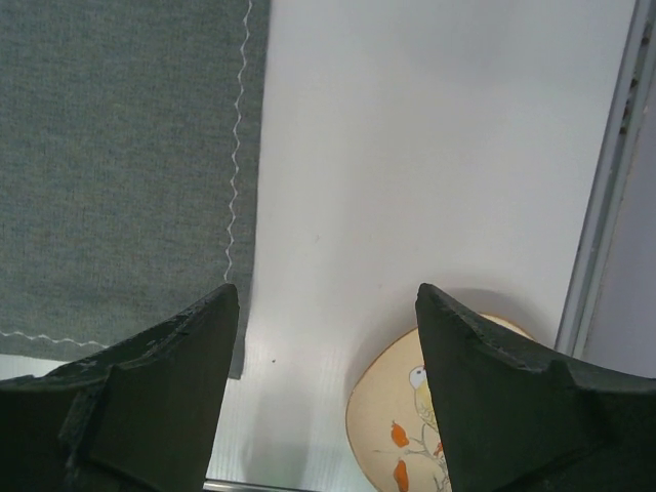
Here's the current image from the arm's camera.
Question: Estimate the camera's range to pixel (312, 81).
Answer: 0.34 m.

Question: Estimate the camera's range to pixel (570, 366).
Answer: 0.08 m.

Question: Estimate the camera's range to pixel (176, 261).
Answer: 0.36 m.

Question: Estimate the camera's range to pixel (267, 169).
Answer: 0.35 m.

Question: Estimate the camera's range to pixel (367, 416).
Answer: 0.37 m.

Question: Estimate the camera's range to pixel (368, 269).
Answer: 0.36 m.

